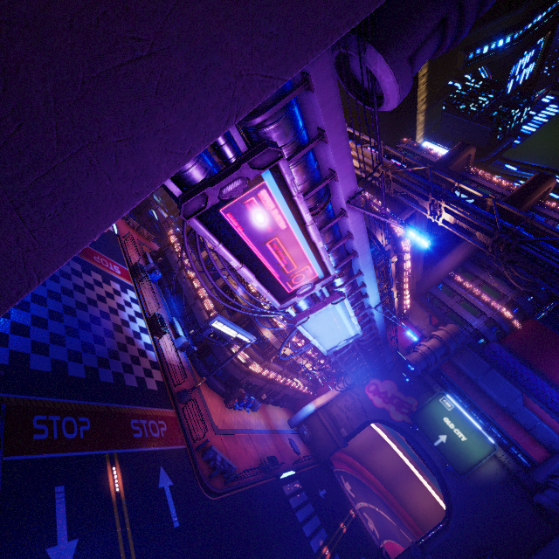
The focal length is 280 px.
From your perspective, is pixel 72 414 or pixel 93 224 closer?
pixel 93 224

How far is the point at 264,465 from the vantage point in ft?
71.7

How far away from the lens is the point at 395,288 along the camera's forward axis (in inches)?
1307

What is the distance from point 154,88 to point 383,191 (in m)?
9.31

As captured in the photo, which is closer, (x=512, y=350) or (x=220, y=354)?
(x=220, y=354)

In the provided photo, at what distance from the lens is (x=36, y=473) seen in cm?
1048

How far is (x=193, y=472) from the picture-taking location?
17266mm

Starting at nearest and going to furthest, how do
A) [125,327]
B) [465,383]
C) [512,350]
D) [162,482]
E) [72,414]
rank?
[72,414]
[162,482]
[125,327]
[465,383]
[512,350]

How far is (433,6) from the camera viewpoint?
22.1 ft

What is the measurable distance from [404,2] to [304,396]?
43520mm

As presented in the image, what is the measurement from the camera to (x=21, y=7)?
3205 millimetres

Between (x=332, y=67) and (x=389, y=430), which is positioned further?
(x=389, y=430)

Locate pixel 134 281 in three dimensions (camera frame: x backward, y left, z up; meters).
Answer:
(-28.12, 14.55, -0.22)

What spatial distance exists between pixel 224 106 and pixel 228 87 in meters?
0.30

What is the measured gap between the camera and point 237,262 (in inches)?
368

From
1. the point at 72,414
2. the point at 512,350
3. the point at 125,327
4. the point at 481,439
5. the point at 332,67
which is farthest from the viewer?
the point at 512,350

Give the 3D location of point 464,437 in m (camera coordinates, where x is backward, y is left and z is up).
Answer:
(-32.75, -21.65, -18.47)

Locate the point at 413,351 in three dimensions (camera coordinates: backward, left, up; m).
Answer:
(-36.75, -17.63, -9.47)

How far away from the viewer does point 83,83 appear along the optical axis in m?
3.87

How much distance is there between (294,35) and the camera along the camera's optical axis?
4.85m

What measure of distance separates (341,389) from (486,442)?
668 inches

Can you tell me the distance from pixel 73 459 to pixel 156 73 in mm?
14963

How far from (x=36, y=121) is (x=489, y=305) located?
5827 centimetres
